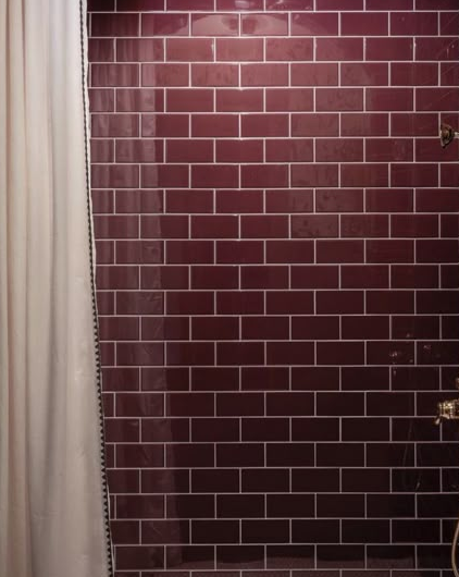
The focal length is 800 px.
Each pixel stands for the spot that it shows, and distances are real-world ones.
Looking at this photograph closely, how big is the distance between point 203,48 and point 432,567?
1.93 metres

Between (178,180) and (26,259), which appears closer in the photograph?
(26,259)

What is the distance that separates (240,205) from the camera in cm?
275

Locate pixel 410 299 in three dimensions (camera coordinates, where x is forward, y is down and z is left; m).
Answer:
(2.75, 0.04, -0.62)

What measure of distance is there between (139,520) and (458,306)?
131 cm

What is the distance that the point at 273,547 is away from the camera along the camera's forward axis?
9.31 ft

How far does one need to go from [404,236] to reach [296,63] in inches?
27.4

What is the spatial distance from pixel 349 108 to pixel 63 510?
1.55 meters

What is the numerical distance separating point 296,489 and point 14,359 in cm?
116

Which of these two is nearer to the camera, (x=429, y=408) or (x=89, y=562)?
(x=89, y=562)

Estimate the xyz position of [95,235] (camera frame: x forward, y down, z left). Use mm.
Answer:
(2753, -182, 459)

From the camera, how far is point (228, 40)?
106 inches

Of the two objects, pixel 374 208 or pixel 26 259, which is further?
pixel 374 208

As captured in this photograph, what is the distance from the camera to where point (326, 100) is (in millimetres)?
2696

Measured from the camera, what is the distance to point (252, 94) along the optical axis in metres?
2.71

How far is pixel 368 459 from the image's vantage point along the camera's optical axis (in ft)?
9.20

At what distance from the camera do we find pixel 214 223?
2754 millimetres

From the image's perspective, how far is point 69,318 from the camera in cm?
214

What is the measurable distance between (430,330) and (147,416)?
3.31 ft

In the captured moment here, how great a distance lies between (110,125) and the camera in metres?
2.70

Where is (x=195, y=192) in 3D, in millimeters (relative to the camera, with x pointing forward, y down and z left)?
(2742, -331, 117)
